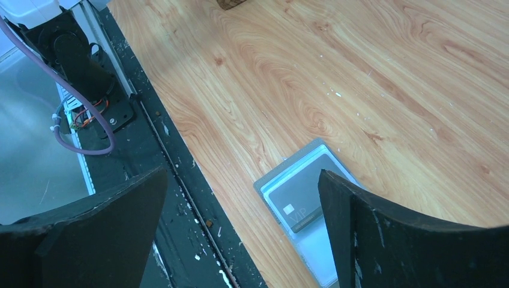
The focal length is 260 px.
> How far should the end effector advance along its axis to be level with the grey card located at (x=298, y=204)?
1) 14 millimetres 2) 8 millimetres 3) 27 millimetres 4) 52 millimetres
4) 52 millimetres
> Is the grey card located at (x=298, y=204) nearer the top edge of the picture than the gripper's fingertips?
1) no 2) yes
1) no
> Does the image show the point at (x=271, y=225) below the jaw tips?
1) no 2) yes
2) yes
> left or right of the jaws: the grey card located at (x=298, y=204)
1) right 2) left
1) right
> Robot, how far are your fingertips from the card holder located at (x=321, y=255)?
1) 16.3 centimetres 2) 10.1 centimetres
1) 16.3 centimetres
